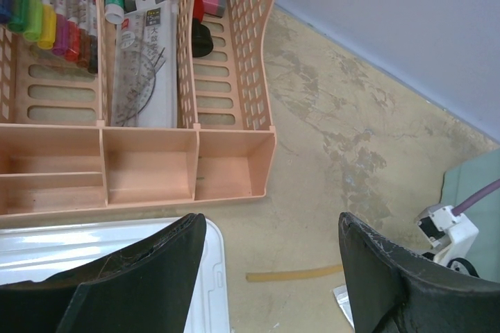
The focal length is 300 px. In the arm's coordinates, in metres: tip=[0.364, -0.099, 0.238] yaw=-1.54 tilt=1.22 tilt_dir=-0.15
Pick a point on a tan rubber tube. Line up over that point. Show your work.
Tan rubber tube: pixel (270, 277)
Where the gripper would land: (191, 250)
Gap right in the picture ≈ 0.099 m
Gap up in the picture ≈ -0.028 m
Picture right, in the arm's axes = (cos(yaw), sin(yaw)) = (cos(-1.54), sin(-1.54)) = (0.031, -1.000)
Picture up, in the arm's axes = (-sin(yaw), cos(yaw)) = (1.000, 0.031)
Move = gap right · picture right + gap up · picture up = 0.099 · (0.031, -1.000) + (-0.028) · (1.000, 0.031) = (-0.025, -0.100) m
Goal = tip + move = (0.364, -0.099) + (-0.025, -0.100) = (0.339, -0.199) m
Distance to move = √((-0.025)² + (-0.100)²) = 0.103 m
Lined up before the move (within 0.02 m)? 0.103 ≥ 0.02, so no
